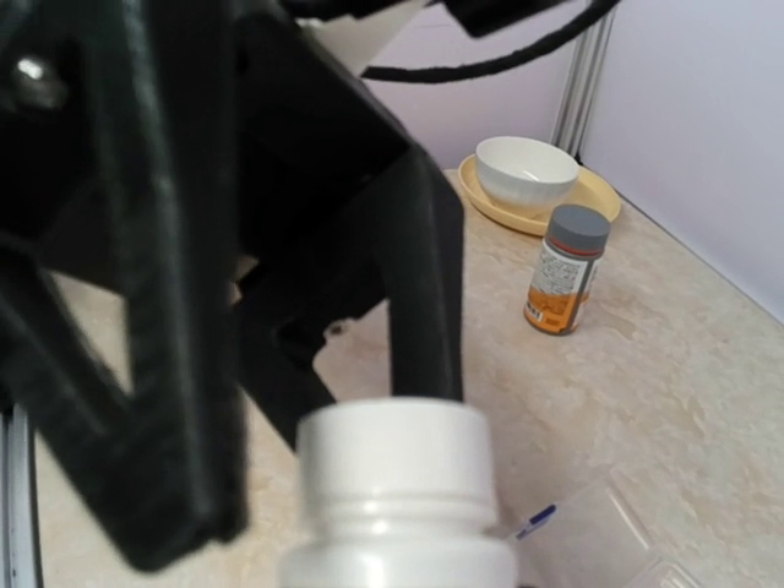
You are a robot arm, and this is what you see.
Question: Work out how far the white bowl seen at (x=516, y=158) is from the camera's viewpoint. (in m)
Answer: Roughly 0.735 m from the viewpoint.

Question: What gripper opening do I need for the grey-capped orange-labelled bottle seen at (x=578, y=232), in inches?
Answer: I'd estimate 1.9 in.

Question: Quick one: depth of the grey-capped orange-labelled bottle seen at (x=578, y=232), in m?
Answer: I'd say 0.491 m.

